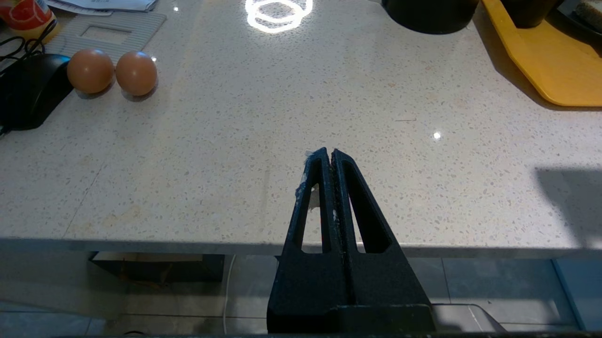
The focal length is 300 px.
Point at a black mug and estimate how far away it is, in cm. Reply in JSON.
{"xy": [433, 17], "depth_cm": 42.9}
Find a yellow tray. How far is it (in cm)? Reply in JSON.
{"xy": [557, 60], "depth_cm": 41.9}
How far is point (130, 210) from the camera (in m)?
0.30
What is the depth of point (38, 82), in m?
0.35
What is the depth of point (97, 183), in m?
0.32
